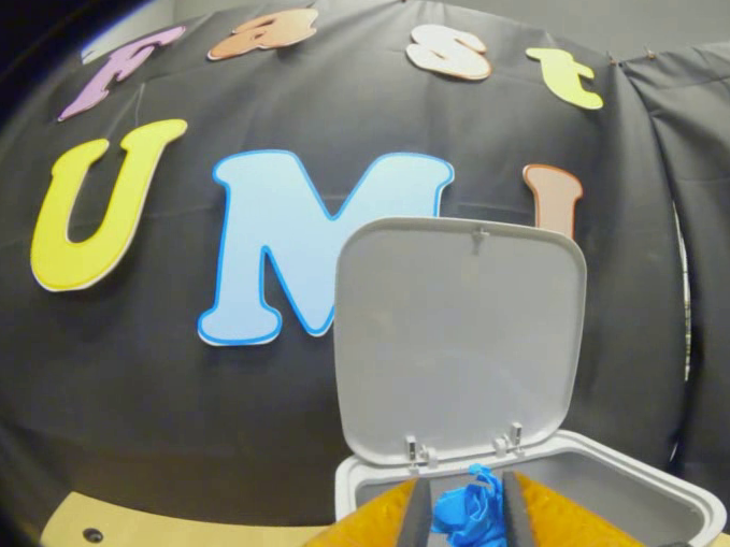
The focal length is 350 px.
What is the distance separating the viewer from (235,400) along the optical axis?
0.490 metres

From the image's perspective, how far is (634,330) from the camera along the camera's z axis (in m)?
0.649

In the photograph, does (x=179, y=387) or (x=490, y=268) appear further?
(x=179, y=387)

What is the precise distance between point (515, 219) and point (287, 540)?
2.725 ft

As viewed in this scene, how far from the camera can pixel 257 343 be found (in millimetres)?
512

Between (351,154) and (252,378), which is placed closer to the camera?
(252,378)

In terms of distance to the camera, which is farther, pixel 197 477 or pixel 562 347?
pixel 197 477

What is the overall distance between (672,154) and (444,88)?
79.1 centimetres

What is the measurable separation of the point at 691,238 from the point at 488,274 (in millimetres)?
888

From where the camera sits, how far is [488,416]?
26.1 centimetres

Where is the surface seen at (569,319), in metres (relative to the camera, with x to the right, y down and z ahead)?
(0.191, 0.046, 0.280)

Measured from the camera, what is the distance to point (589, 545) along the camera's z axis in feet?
0.159

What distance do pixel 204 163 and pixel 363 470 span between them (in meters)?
0.575

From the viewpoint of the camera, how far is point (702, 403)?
0.470m

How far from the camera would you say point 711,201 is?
1.914ft

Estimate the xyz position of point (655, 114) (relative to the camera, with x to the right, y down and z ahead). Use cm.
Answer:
(95.6, -74.6, 79.4)

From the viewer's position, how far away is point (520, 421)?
26.5cm
